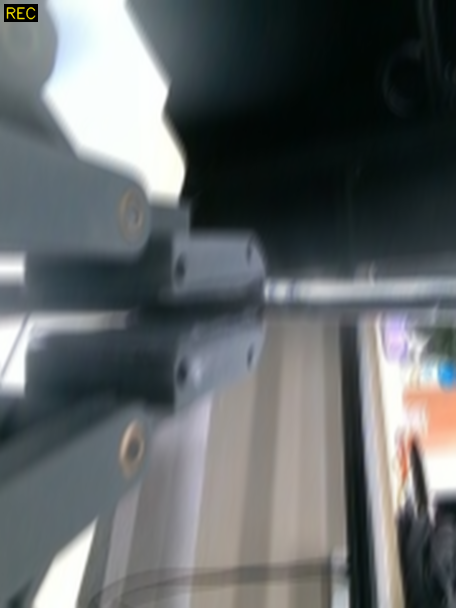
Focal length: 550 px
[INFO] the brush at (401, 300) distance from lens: 0.10 metres
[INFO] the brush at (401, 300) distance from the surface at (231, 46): 1.39 metres
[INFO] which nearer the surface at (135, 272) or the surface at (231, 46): the surface at (135, 272)
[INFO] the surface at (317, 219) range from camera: 1.35 metres
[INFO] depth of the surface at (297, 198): 1.41 metres
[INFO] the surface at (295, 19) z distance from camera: 1.25 metres
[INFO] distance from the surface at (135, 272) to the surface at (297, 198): 1.37 metres
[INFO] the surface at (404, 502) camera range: 1.38 metres
